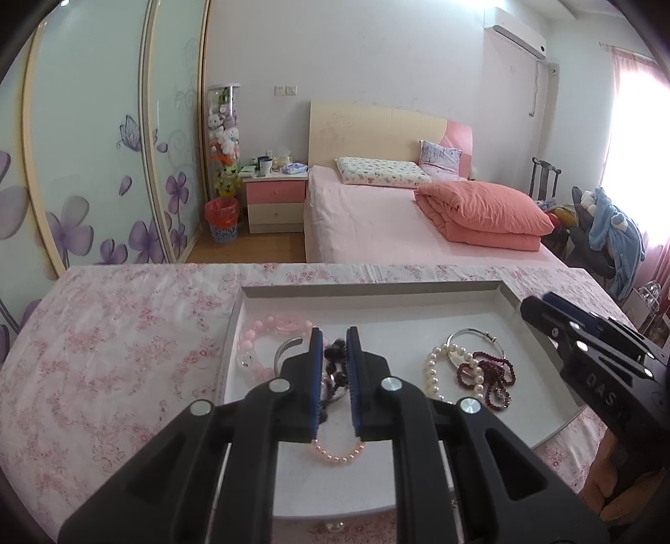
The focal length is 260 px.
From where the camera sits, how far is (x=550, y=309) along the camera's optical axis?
0.119m

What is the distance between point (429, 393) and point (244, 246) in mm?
1757

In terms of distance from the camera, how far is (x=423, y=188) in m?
1.371

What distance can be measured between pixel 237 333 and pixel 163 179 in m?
1.469

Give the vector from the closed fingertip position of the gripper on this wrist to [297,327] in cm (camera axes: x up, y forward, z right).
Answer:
(-1.7, 11.0, -3.4)

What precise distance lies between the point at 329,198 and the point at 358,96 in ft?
3.501

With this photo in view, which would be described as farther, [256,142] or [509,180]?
[509,180]

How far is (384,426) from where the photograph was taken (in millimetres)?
66

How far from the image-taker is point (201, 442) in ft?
0.169

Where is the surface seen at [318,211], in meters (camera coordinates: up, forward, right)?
(0.317, 1.302, -0.078)

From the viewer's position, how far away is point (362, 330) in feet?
0.831

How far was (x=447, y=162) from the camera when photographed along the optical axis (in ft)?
6.186

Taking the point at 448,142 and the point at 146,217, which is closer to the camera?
the point at 146,217

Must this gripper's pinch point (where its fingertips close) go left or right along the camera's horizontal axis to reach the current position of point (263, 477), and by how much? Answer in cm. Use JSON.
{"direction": "left", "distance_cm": 1.6}

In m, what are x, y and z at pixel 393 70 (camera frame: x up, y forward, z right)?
(1.658, 1.583, 0.486)

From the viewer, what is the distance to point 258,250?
173.6cm

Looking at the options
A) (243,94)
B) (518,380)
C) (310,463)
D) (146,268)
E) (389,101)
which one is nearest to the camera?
(310,463)

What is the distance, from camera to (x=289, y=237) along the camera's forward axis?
1.888m

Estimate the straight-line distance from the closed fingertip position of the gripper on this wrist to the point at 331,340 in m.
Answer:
0.114

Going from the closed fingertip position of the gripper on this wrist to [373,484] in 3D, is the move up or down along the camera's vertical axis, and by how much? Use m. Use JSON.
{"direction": "down", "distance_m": 0.113}

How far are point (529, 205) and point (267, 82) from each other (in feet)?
6.510

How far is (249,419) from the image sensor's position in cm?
6.1

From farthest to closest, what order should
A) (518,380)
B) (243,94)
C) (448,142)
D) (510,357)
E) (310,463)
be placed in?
1. (448,142)
2. (243,94)
3. (510,357)
4. (518,380)
5. (310,463)

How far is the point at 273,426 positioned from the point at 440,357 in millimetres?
208

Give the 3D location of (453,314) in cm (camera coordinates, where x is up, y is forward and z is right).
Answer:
(-4.9, 27.8, 14.0)

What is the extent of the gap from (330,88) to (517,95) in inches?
78.90

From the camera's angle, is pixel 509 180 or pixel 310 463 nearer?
pixel 310 463
